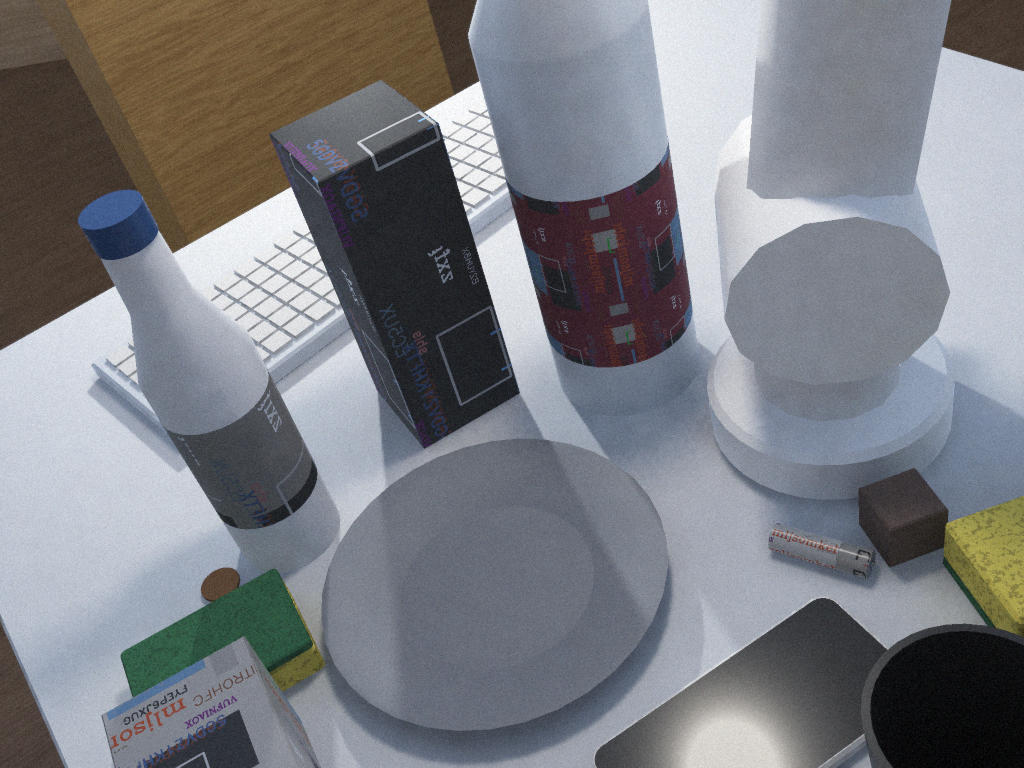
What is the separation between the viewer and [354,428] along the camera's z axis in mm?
703

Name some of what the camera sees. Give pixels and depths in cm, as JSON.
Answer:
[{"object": "coin", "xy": [220, 583], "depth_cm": 63.1}, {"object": "battery", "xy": [822, 550], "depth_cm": 54.4}]

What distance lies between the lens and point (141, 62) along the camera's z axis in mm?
1807

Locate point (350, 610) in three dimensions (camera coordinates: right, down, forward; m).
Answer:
(-0.085, 0.119, 0.581)

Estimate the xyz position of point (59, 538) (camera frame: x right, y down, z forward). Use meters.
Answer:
(-0.282, 0.096, 0.690)

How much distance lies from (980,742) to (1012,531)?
0.394ft

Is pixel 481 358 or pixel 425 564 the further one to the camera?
pixel 481 358

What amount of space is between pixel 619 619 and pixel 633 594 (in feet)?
0.051

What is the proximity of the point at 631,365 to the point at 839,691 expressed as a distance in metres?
0.216

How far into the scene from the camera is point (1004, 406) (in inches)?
23.63

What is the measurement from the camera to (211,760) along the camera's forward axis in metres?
0.461

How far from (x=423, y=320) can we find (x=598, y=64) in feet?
0.600

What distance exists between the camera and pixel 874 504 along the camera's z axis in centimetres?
53.6

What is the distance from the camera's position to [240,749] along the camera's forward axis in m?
0.462

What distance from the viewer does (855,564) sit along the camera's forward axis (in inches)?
21.08

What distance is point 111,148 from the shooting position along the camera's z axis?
3.150 m

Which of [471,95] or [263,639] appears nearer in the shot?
[263,639]

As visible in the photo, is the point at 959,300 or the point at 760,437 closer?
the point at 760,437
